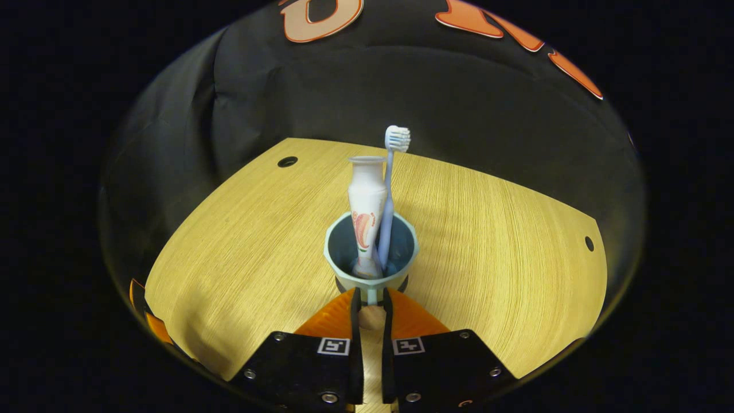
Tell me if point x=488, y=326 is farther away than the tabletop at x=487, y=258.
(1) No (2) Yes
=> 1
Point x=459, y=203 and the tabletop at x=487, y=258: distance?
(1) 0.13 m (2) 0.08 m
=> 1
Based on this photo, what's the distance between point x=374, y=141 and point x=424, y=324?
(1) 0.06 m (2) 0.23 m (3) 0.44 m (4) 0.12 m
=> 3
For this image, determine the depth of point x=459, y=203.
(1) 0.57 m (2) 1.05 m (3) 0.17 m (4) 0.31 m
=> 4
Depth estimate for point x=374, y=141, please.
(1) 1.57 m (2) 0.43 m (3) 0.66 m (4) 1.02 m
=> 2
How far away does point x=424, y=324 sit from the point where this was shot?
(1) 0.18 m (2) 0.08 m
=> 2
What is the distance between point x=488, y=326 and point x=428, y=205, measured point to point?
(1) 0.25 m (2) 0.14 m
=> 1
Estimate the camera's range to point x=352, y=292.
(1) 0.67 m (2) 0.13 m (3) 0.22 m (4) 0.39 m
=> 2
